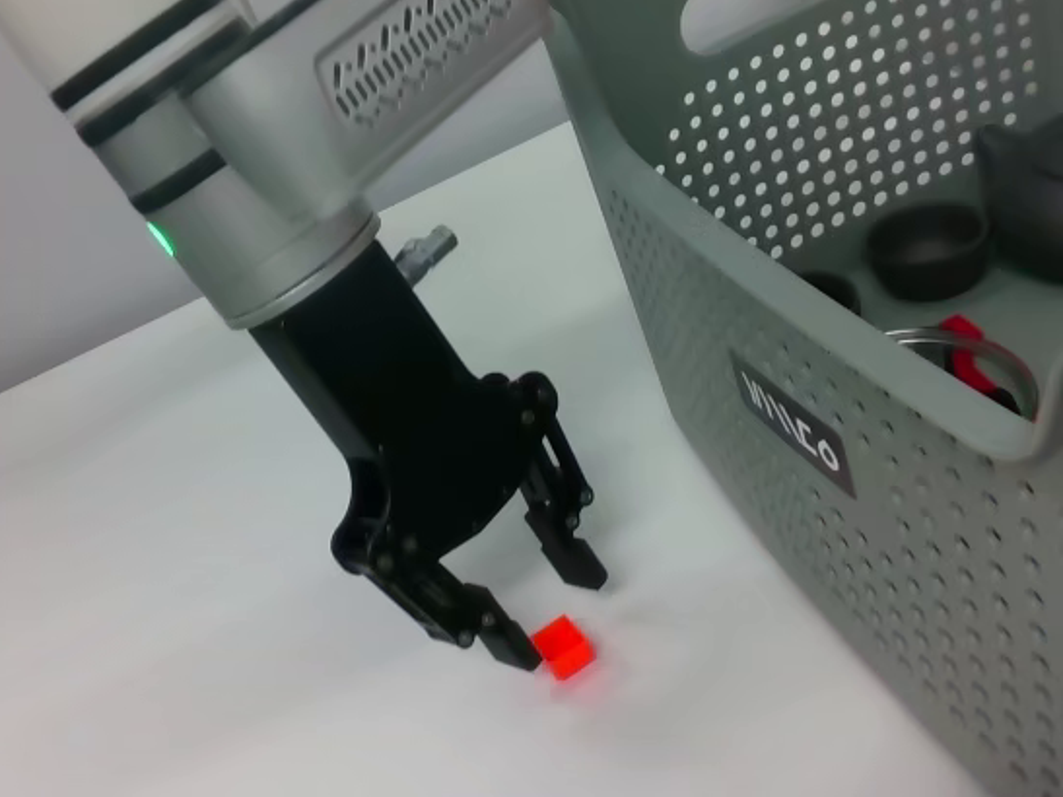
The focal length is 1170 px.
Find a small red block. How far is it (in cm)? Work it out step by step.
Pixel: (562, 648)
Endpoints: (548, 624), (581, 673)
Span in the image = √((581 - 548)² + (673 - 624)²) = 59 px
Actual span ≈ 1.9 cm
Distance from the camera = focal length · actual span / span in the image = 1170 · 1.9 / 59 = 37.7 cm
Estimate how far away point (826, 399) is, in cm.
28.0
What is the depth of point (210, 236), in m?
0.308
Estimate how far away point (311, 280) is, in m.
0.316
